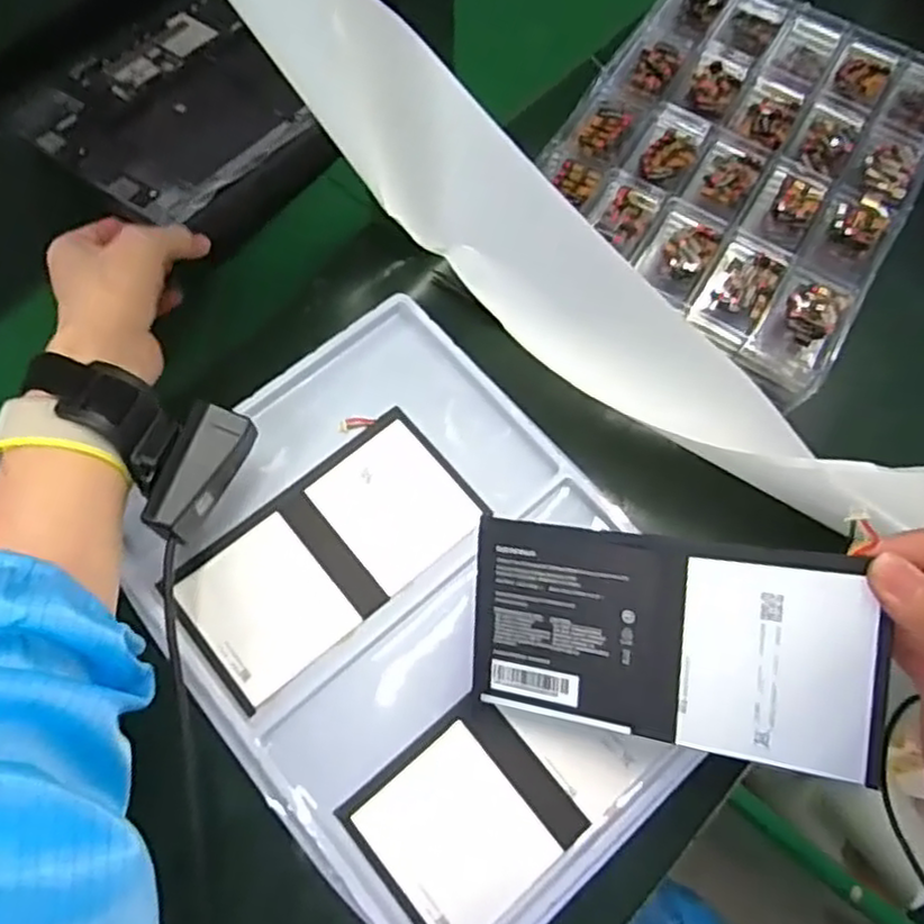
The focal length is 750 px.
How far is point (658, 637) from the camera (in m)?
0.322
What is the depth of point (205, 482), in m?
0.368
